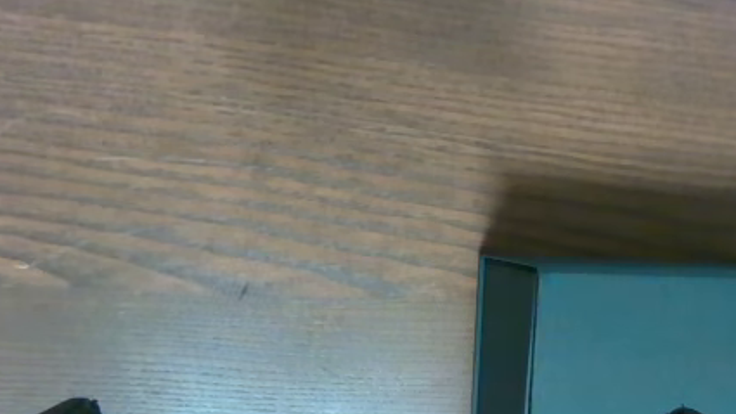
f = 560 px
The depth of the spot at [535, 267] is 24.9 cm.
Of the spot at [555, 345] and the spot at [198, 340], the lower depth value goes to the spot at [555, 345].
The z-distance from the camera to the spot at [669, 269] is 25.9 cm.
From the viewpoint of this photo, the spot at [690, 291] is 25.6 cm away.
